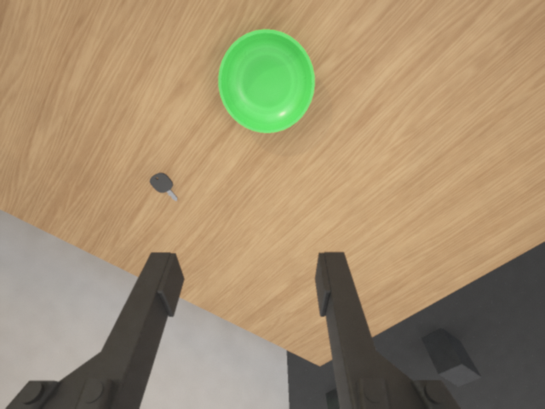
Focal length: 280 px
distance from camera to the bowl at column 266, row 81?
~31.5 cm.

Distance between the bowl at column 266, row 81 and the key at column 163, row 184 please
~19.5 cm.

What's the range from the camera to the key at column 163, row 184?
~38.7 cm.

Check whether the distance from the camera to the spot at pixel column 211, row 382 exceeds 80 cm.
No.

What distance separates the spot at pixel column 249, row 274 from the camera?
~48.7 cm.

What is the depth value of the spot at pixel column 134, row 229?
~43.3 cm.

